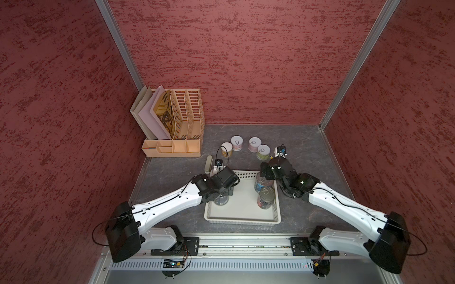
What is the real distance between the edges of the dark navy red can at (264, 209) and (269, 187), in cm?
11.1
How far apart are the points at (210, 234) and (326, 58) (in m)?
1.061
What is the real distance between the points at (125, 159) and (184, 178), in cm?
31.9
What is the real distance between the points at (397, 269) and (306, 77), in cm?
88.4
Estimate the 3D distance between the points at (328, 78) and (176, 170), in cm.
102.7
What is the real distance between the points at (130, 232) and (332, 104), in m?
1.214
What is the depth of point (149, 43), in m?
0.846
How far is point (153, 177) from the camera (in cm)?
97.2
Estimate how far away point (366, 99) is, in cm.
87.0
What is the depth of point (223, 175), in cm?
60.0
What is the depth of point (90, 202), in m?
0.675
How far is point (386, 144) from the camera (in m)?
0.750
